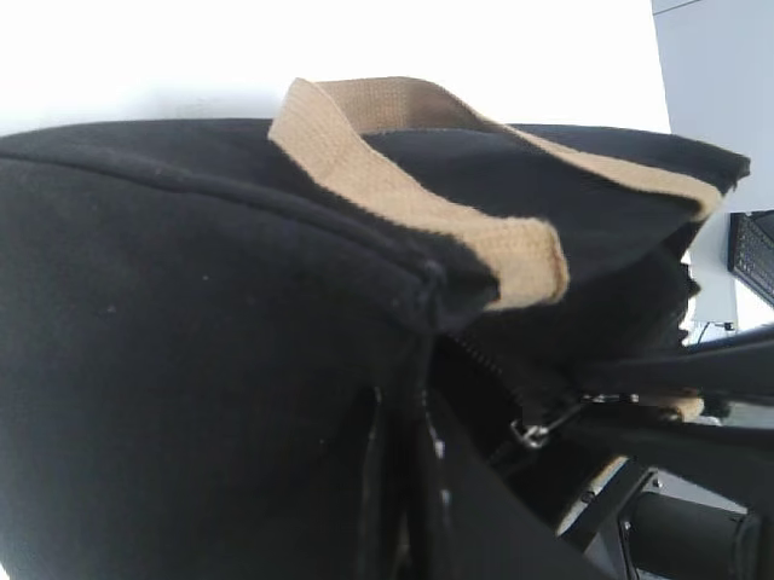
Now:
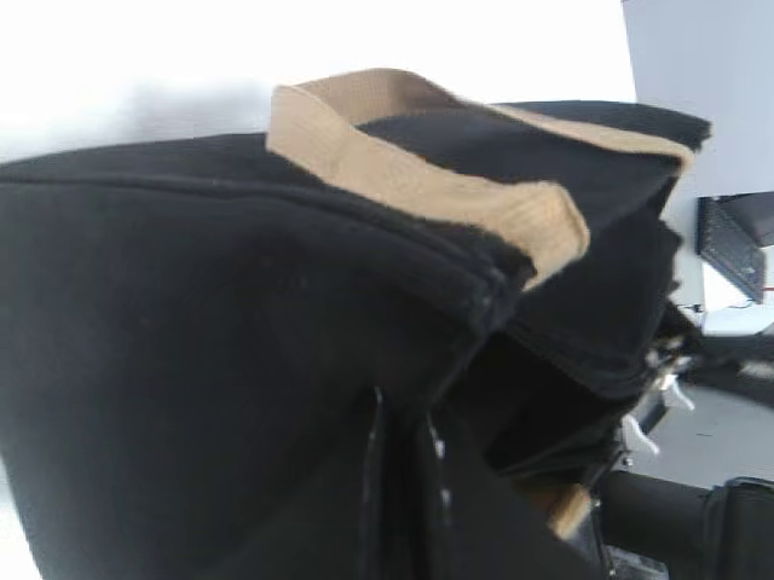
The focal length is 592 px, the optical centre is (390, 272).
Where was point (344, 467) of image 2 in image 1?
on the gripper
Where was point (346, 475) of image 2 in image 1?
on the gripper
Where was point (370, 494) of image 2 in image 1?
on the gripper
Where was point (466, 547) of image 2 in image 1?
on the gripper
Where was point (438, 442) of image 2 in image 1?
on the gripper
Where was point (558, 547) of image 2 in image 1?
on the gripper
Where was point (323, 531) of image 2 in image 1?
on the gripper
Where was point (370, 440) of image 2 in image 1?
on the gripper
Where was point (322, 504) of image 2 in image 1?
on the gripper
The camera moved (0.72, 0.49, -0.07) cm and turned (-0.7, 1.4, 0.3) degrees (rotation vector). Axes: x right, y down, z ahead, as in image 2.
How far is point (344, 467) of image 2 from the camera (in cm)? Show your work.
Match in image 1: it moves with the camera, so can't triangulate
Estimated depth ≈ 8.5 cm
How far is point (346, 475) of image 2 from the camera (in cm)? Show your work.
Match in image 1: it moves with the camera, so can't triangulate
Estimated depth ≈ 8.3 cm
